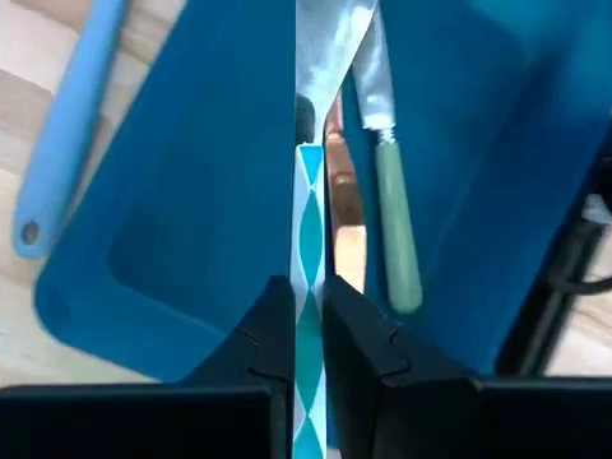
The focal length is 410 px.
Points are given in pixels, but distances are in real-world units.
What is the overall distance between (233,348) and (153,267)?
15.8 cm

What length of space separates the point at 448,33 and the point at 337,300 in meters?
0.21

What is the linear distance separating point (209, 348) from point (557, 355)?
226 millimetres

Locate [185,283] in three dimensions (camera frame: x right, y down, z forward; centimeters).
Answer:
(-6.4, 2.9, 21.5)

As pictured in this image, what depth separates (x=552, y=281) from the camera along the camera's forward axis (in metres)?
0.26

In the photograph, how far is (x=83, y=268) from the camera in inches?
7.77

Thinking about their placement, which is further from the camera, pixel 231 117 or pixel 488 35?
pixel 488 35

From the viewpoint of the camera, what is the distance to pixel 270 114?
8.66 inches

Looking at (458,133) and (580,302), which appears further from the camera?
(580,302)

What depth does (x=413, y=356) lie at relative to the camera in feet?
0.22

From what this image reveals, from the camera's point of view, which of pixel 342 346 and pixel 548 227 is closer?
pixel 342 346

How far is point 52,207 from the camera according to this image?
186mm

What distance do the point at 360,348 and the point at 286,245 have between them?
16.1 cm

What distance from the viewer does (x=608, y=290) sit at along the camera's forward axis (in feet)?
0.89

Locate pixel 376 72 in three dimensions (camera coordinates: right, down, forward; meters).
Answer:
(0.037, -0.084, 0.225)

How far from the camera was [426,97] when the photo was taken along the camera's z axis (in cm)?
24.5

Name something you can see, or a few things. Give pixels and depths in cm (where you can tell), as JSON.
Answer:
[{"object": "green-handled knife", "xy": [393, 230], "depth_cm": 22.9}, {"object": "teal-and-white patterned handle", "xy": [309, 242]}]

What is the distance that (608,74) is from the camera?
0.22m
